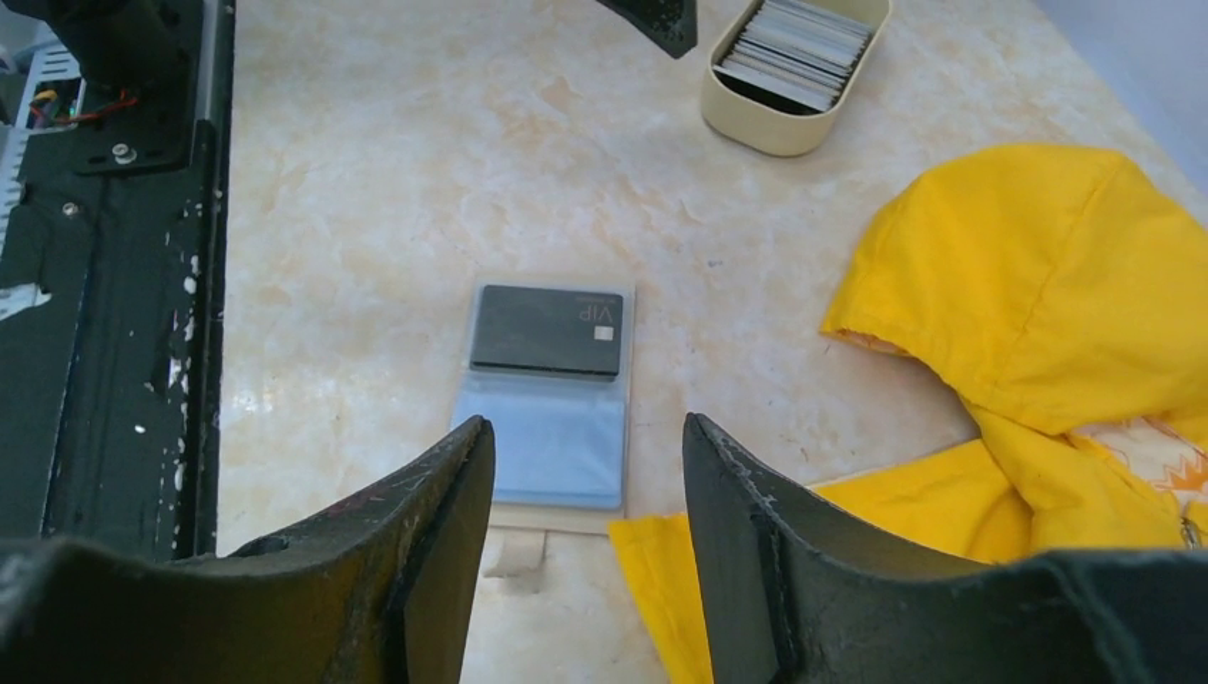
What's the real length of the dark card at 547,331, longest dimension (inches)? 3.4
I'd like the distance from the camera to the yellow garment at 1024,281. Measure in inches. 13.4
